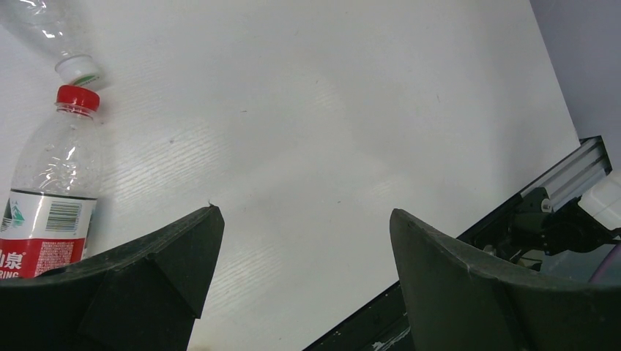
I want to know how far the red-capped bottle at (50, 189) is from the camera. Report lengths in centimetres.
approximately 26.2 cm
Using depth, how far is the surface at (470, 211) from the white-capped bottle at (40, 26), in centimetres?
approximately 59.7 cm
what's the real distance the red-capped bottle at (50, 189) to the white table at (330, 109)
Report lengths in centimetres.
approximately 31.0 cm
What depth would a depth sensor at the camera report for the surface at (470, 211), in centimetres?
approximately 51.1 cm
